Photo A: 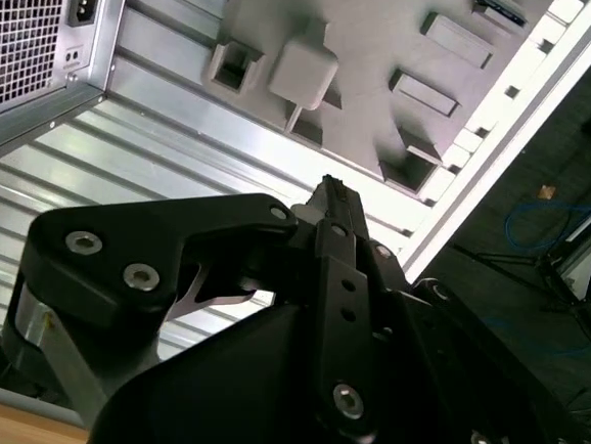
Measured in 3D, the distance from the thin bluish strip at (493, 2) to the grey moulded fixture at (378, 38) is 8.2 centimetres.
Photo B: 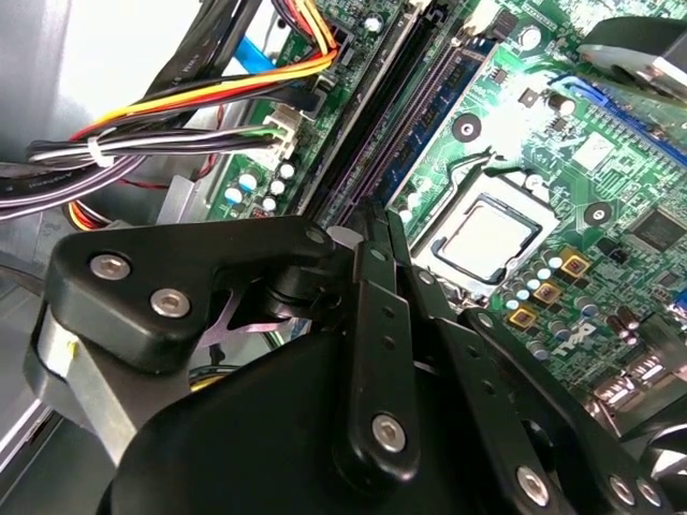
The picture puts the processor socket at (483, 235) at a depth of 19.7 centimetres.
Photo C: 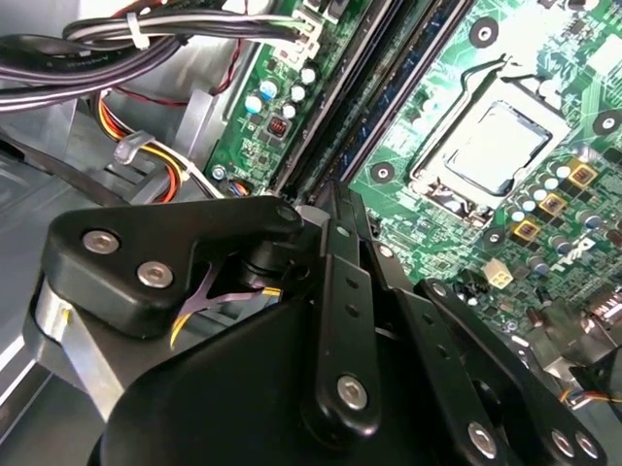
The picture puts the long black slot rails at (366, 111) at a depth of 17.8 centimetres.
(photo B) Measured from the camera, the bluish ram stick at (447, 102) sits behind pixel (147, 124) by 3.7 centimetres.
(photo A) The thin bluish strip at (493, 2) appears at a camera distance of 27.5 centimetres.
